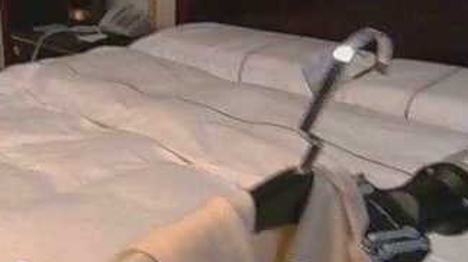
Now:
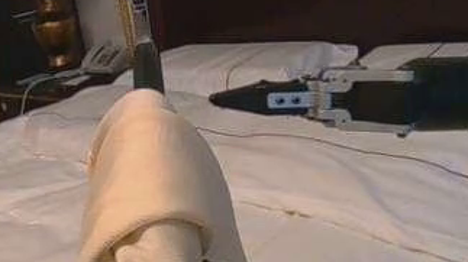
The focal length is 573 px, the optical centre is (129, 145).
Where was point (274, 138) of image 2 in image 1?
[278, 129]
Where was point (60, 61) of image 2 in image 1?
[79, 15]
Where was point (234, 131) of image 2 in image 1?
[239, 115]
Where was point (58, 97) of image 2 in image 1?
[72, 50]
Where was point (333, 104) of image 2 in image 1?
moved
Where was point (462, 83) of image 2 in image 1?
moved
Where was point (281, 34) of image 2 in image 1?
[303, 28]
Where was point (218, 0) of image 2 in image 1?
out of view
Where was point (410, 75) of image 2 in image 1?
moved
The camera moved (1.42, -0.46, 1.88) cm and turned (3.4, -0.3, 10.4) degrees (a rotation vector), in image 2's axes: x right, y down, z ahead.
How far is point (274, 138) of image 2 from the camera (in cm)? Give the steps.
Same point in image 1: (278, 129)
Lens distortion: small
Without the rotation = (278, 129) rotated by (-3.4, 0.3, -10.4) degrees = (279, 136)
Disparity in x = 279 - 274 = 5 px, too small to triangulate
Estimated depth ~ 118.9 cm
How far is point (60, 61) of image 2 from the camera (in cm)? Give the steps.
Same point in image 1: (79, 15)
Lens distortion: small
Without the rotation = (79, 15) rotated by (-3.4, 0.3, -10.4) degrees = (63, 61)
Disparity in x = 63 - 60 = 3 px, too small to triangulate
Estimated depth ~ 283.8 cm
